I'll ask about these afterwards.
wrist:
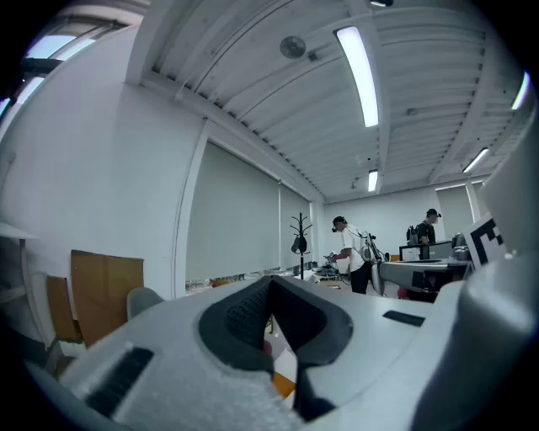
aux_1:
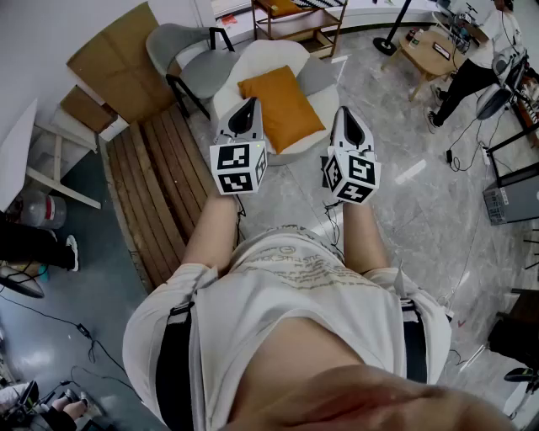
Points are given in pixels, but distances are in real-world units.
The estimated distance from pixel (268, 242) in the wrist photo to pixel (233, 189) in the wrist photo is 1.06 metres.
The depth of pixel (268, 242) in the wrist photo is 2.20 metres.
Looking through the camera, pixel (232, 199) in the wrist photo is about 1.72 metres away.
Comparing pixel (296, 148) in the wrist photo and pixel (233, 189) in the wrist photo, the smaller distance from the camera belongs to pixel (233, 189) in the wrist photo.
